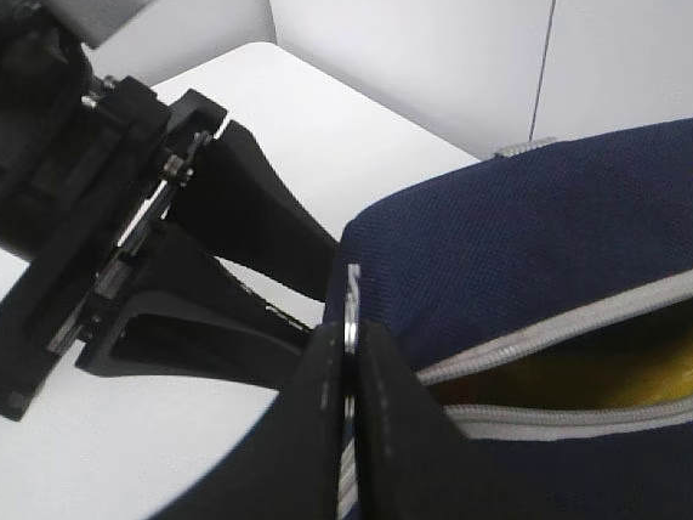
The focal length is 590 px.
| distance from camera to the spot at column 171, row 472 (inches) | 15.4 |
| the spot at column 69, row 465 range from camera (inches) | 15.9 |
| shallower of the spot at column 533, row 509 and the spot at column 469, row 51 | spot at column 533, row 509 |
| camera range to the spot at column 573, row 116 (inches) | 20.1 |
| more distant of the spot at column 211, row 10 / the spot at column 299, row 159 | spot at column 211, row 10 |
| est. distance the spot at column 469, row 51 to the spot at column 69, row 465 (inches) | 18.8 |
